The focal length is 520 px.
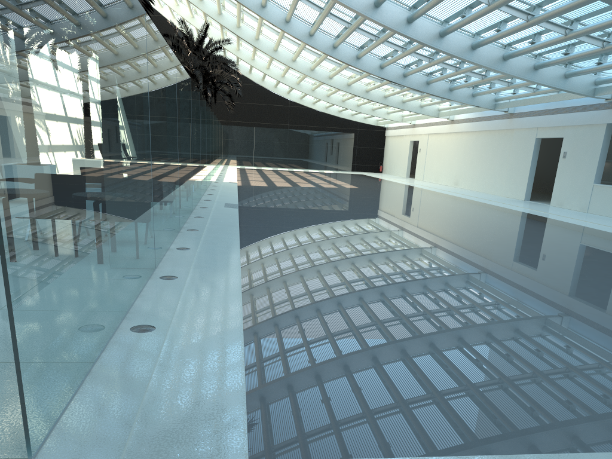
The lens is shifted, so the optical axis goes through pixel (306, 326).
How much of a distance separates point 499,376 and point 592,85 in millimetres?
14780

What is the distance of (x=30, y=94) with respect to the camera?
2.34 metres

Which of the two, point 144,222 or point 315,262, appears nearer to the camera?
point 144,222

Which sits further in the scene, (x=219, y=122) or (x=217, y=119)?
(x=219, y=122)

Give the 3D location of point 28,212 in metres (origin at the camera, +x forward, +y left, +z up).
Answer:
(2.33, 1.24, 0.51)

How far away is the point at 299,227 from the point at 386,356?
668cm

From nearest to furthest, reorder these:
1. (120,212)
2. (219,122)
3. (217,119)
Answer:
(120,212) < (217,119) < (219,122)

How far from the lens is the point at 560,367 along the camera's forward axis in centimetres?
397

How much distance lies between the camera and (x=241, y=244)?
26.7 feet

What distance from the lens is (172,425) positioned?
9.24 ft

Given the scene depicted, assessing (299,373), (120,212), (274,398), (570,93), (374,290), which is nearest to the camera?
(274,398)

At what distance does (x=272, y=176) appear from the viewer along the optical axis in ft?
89.5

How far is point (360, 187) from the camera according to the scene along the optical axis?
22.5 meters

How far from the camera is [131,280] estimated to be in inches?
184

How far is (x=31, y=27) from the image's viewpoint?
92.2 inches

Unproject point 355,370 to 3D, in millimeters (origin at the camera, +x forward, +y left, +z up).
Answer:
(3710, -355, -312)

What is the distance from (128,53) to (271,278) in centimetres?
269

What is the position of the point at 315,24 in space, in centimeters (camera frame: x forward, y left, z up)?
(1743, -31, 1011)

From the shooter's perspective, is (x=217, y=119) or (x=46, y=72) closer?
(x=46, y=72)

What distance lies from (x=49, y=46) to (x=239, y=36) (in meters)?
24.6

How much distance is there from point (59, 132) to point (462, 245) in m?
7.71

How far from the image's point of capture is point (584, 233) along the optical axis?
38.7 feet

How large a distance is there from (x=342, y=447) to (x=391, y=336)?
1.88m
